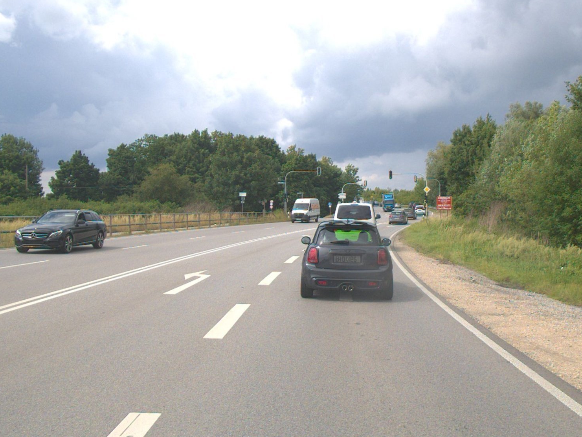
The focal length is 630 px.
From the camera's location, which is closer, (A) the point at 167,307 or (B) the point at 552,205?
(A) the point at 167,307

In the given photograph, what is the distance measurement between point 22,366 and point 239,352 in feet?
7.22

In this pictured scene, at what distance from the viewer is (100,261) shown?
63.7ft

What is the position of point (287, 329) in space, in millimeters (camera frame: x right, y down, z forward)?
(-44, 1436, 8620)

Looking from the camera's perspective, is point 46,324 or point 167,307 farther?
point 167,307

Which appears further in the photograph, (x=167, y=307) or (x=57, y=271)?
(x=57, y=271)

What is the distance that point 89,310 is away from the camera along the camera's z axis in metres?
10.1

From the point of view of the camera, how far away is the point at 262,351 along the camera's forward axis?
7.21 m

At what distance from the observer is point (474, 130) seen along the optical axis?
67.6 meters

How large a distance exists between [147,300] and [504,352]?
6347mm

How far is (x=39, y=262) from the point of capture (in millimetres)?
18882

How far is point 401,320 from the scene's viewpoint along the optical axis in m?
9.48

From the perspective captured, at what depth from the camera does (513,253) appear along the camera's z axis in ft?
70.6

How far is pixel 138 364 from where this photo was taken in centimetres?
661

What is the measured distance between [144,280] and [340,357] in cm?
839

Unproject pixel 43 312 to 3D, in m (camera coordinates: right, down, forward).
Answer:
(-3.80, 1.37, 9.90)

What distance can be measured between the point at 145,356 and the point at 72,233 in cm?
1776

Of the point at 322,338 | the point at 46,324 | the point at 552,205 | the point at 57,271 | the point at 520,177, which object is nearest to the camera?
the point at 322,338

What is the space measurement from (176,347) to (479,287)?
925 cm

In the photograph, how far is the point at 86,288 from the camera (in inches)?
509

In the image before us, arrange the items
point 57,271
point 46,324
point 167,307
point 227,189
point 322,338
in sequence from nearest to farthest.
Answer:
point 322,338 → point 46,324 → point 167,307 → point 57,271 → point 227,189

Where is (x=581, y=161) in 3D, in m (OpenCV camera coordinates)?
(11.80, -2.19, 25.30)

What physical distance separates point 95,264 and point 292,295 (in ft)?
28.0
